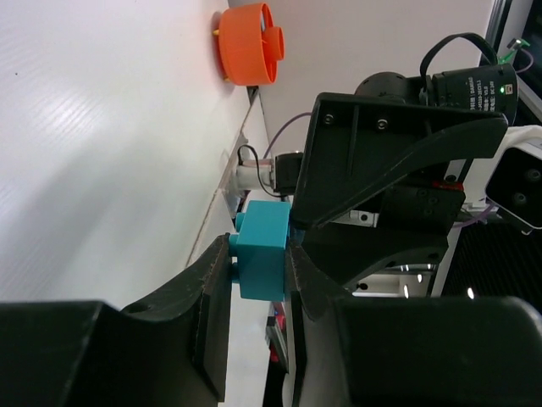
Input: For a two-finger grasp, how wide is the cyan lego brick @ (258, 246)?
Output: 21 mm
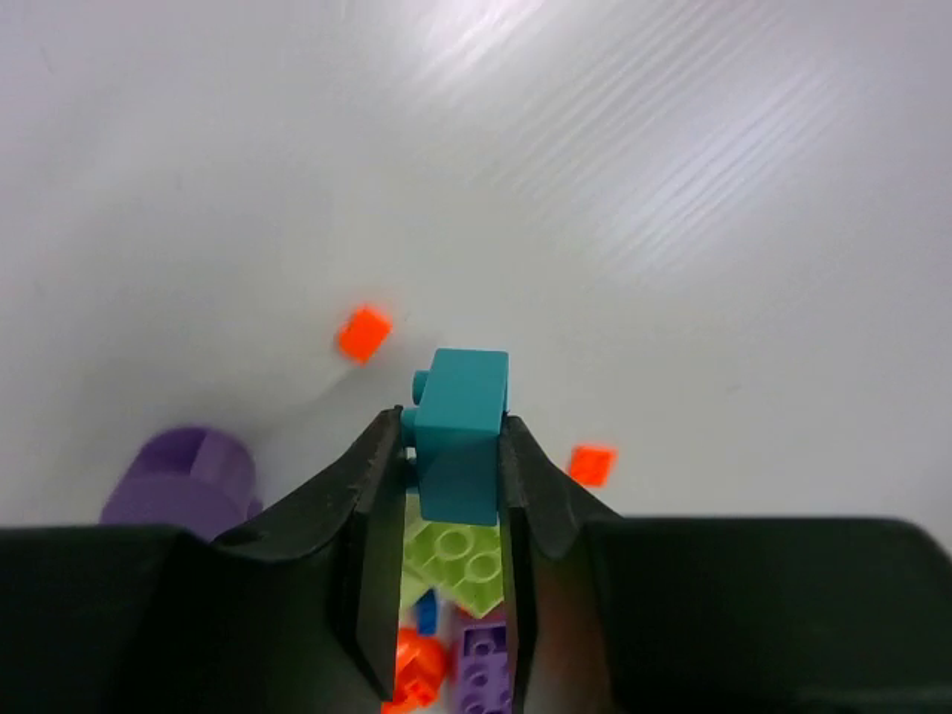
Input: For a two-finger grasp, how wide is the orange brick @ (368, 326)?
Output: 12 mm
